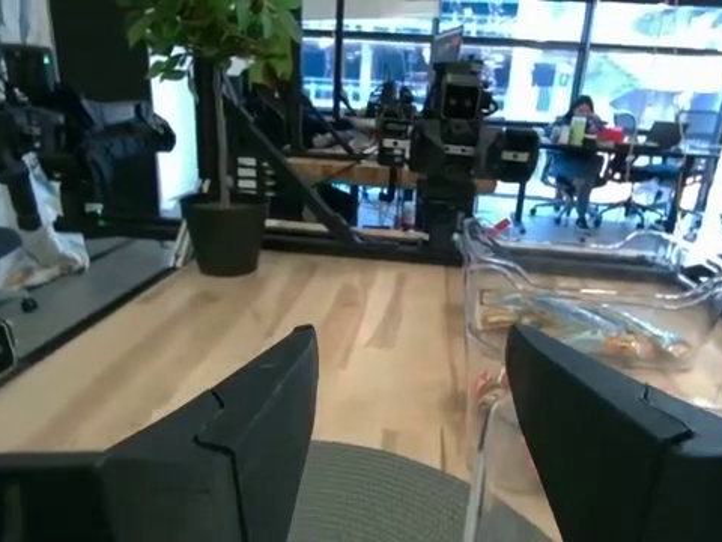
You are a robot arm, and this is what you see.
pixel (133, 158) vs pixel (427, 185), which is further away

Pixel (133, 158)

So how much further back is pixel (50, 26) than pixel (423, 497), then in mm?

About 2303 mm

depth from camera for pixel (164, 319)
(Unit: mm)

About 546 mm

